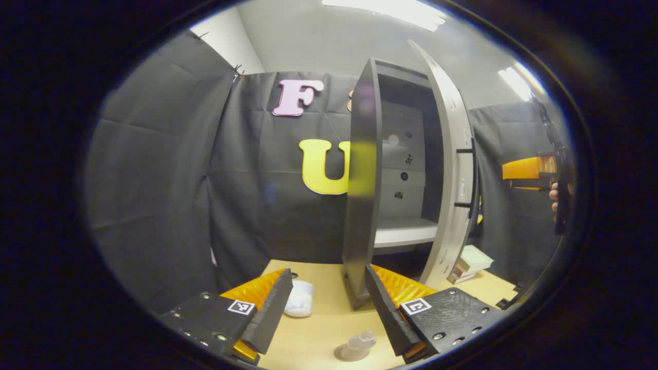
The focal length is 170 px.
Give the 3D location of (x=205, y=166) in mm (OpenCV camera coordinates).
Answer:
(-632, -127, 671)

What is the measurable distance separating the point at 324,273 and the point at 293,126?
89.2 centimetres

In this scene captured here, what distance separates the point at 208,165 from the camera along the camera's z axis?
0.723 metres

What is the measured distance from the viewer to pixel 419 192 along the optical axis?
706 mm

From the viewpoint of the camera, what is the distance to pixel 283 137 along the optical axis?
2.674 ft

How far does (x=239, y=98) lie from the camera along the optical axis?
0.765m

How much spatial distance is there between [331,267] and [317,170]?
587 millimetres

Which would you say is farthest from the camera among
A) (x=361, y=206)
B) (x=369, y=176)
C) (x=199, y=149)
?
(x=199, y=149)

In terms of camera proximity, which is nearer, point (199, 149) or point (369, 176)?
point (369, 176)

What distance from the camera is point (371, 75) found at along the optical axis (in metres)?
0.374

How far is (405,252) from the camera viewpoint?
0.695 metres

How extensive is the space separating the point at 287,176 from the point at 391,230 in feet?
1.866

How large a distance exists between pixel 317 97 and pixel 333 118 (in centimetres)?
19.7

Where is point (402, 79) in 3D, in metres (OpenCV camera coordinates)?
(0.252, -0.416, 0.394)

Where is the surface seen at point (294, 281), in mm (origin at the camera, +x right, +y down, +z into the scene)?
(-117, 375, 485)

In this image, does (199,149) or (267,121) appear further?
(267,121)

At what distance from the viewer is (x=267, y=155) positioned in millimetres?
799

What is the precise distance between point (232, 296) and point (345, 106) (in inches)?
40.67

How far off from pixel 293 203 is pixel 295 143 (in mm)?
359

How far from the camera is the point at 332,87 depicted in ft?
2.818

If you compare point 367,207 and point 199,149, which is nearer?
point 367,207

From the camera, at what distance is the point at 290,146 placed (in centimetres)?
81.8

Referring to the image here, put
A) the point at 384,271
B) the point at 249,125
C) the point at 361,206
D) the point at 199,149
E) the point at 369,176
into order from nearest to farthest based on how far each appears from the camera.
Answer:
the point at 384,271 → the point at 369,176 → the point at 361,206 → the point at 199,149 → the point at 249,125
